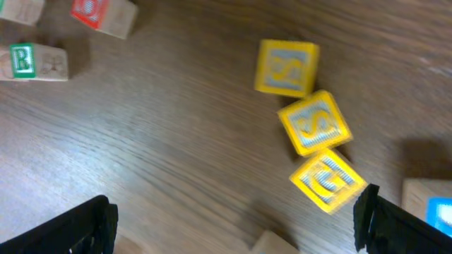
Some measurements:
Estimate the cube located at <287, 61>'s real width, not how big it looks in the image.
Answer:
approximately 3.4 centimetres
